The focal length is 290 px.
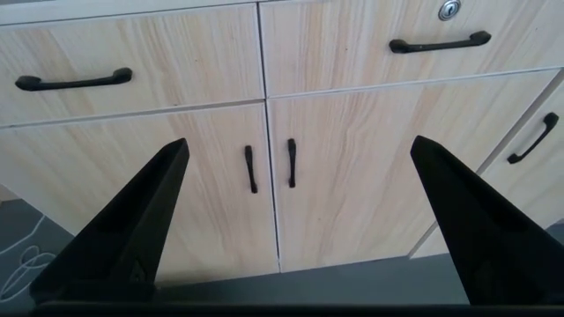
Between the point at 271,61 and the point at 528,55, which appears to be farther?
the point at 528,55

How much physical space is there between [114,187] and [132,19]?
1.208 ft

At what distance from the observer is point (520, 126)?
575mm

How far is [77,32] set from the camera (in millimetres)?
309

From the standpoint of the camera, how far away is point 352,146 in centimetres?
55.6

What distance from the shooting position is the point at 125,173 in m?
0.53

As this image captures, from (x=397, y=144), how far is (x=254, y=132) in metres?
0.29

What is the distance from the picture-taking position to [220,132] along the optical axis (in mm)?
470

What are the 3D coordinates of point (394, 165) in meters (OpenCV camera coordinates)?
(0.245, 0.012, 0.631)

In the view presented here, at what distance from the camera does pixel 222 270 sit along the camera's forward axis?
1.02m

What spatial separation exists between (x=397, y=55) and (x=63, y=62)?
420mm

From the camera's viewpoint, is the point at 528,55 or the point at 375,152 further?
the point at 375,152

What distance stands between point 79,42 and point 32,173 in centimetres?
31.6

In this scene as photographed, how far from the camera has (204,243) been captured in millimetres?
837

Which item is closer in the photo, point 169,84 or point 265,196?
point 169,84

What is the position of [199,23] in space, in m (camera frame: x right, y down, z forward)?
(-0.090, -0.151, 0.320)

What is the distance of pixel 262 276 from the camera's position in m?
1.02
